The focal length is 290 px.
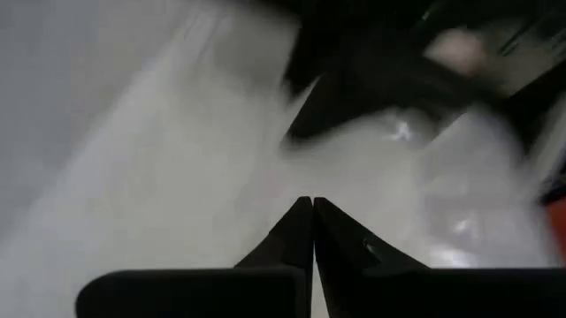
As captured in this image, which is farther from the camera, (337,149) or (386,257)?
(337,149)

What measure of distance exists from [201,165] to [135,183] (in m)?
0.038

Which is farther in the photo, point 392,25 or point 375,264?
point 392,25

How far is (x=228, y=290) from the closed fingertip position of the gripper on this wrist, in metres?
0.076

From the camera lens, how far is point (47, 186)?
0.144 m

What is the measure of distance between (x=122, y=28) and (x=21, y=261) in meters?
0.168

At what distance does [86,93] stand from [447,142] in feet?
1.059

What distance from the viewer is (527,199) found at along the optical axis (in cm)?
30.9

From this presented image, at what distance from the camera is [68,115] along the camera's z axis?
0.165 m

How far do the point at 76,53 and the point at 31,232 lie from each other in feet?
0.395

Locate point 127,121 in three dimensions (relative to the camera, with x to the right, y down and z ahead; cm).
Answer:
(-9.8, -2.5, 17.7)

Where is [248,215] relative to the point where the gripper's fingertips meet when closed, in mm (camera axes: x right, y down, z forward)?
(-33, 14, 68)

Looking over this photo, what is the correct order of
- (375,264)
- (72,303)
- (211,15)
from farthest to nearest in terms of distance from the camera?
1. (211,15)
2. (72,303)
3. (375,264)

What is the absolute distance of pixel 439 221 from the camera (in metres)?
0.238

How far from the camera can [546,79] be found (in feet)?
1.171

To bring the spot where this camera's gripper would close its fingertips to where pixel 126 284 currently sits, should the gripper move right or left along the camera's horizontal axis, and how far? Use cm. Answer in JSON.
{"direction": "left", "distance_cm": 3.0}

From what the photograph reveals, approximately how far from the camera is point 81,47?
191 mm

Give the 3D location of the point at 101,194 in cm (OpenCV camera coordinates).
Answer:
(-9.8, 1.8, 15.1)

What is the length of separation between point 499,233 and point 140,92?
0.326 meters

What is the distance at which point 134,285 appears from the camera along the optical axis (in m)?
0.035

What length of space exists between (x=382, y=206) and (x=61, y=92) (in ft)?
0.753

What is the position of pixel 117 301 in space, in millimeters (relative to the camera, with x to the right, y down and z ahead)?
(-21, 18, 36)

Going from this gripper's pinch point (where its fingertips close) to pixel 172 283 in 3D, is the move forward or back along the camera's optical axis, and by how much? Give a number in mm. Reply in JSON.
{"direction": "back", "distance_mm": 74}

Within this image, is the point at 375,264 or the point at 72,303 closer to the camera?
the point at 375,264

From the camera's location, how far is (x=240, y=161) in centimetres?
19.4

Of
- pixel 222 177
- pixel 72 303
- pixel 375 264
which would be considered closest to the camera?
pixel 375 264

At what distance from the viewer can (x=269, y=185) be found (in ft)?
0.635
